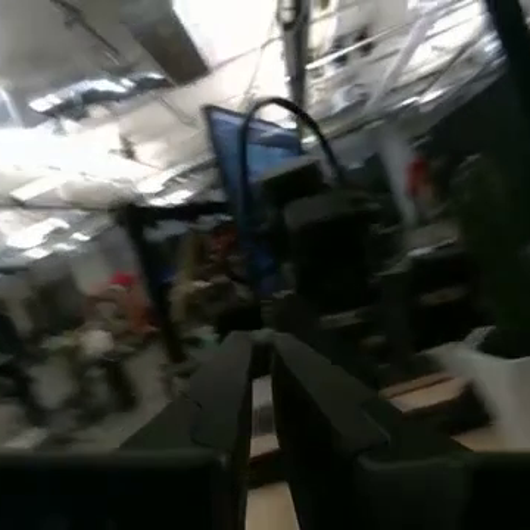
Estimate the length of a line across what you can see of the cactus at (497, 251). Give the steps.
Actual size: about 22.3 cm
Opposite edges: (471, 158), (525, 347)
Size in pixels = sqrt((525 - 471)^2 + (347 - 158)^2) = 197 px
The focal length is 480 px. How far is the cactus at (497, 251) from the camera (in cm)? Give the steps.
Distance = focal length * actual size / size in pixels = 480 * 22.3 / 197 = 54.3 cm
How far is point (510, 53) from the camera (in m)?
0.602
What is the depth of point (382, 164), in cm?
472.6
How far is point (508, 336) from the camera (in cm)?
54.6
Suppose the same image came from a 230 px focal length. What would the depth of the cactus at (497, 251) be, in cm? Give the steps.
Distance = focal length * actual size / size in pixels = 230 * 22.3 / 197 = 26.0 cm
